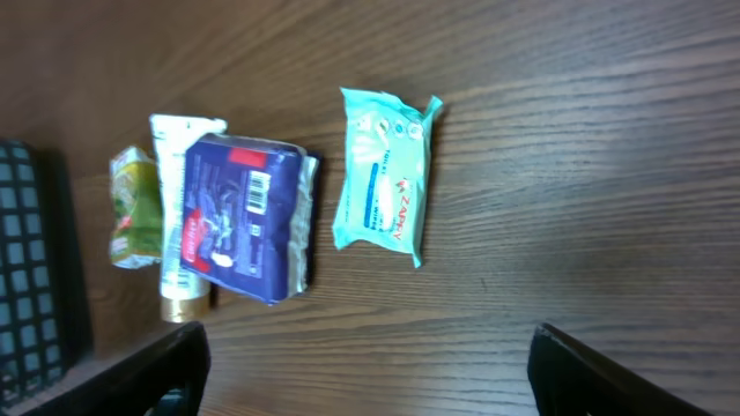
Input: In this wrist photo, which way must the purple pack be shifted sideways to sit at the horizontal centre?
1. left 2. right
Output: 2
Input: Moving the teal packet at pixel column 382, row 208 toward the green packet at pixel column 134, row 183: is that a move to the left or to the right in this view?
1. left 2. right
Output: 1
